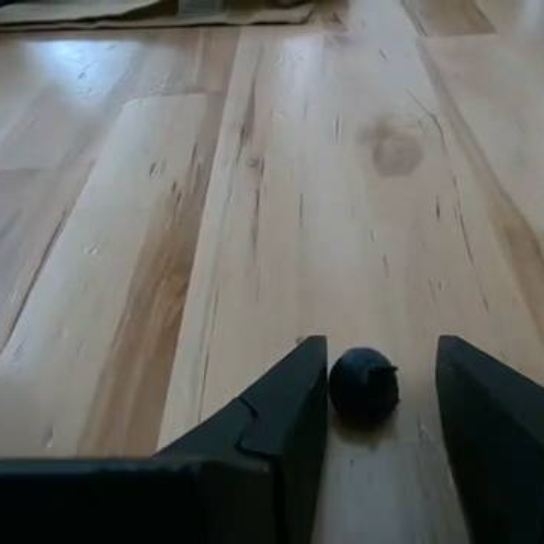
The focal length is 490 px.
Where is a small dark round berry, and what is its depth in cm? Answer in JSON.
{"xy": [364, 392], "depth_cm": 9.8}
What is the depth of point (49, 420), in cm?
10.5
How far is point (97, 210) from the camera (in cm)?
15.6
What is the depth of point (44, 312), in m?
0.127
